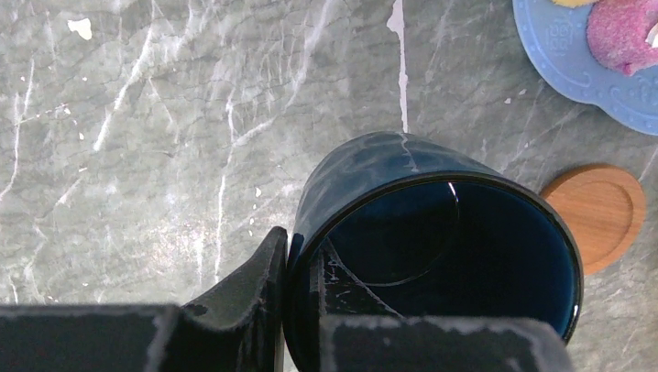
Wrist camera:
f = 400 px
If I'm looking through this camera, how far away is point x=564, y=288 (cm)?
Approximately 12.4 cm
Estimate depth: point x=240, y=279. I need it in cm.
Approximately 9.3 cm
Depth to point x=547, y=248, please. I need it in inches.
Approximately 5.1 in
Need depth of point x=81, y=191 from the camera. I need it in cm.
Approximately 24.4 cm
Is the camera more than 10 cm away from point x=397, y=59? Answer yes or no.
Yes
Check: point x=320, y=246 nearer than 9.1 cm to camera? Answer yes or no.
No
